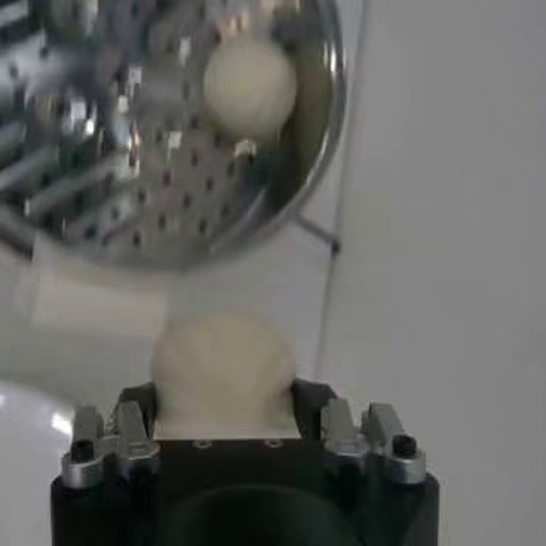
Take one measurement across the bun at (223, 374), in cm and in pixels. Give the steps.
True span ≈ 6.4 cm
Opposite edges: (153, 376), (294, 373)
Span in pixels = √((294 - 153)² + (376 - 373)²) = 141 px
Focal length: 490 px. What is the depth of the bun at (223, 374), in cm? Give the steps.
Depth = focal length × true span / span in pixels = 490 × 6.4 / 141 = 22.2 cm
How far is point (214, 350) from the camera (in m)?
0.221
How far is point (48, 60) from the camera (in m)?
0.331
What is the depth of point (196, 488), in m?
0.141
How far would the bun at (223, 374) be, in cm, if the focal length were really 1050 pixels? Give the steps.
Depth = focal length × true span / span in pixels = 1050 × 6.4 / 141 = 47.7 cm
